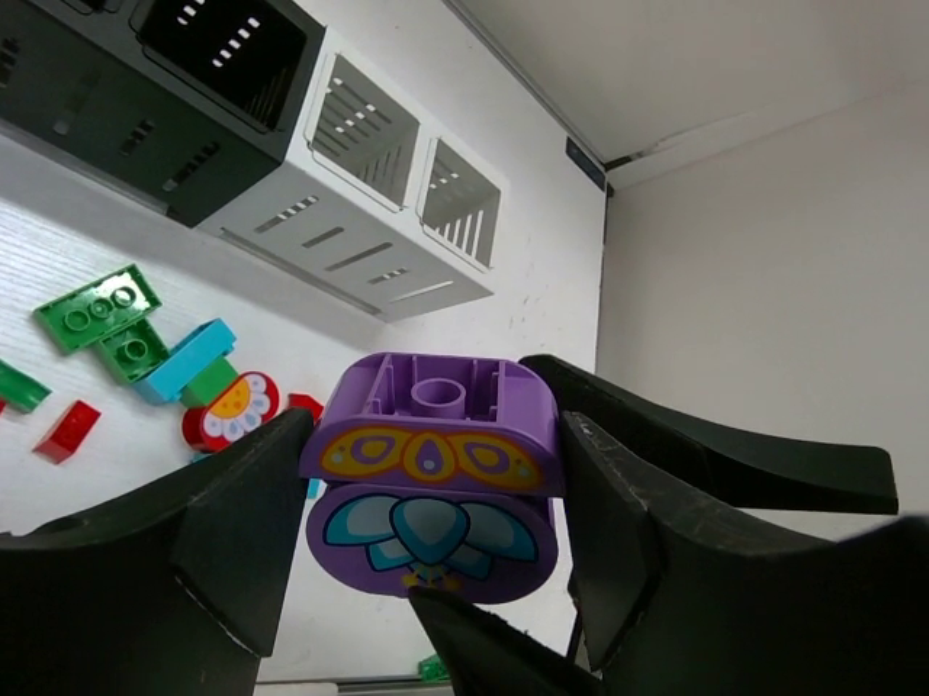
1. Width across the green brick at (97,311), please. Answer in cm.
Something like 3.5 centimetres.
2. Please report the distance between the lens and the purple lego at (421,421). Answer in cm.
The camera is 12.5 centimetres from the purple lego at (421,421).
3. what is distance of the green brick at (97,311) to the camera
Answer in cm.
Depth: 35.3 centimetres.
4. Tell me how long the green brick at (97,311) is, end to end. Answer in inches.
That's around 2.5 inches.
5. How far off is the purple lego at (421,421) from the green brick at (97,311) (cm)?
Straight line: 31.7 centimetres.
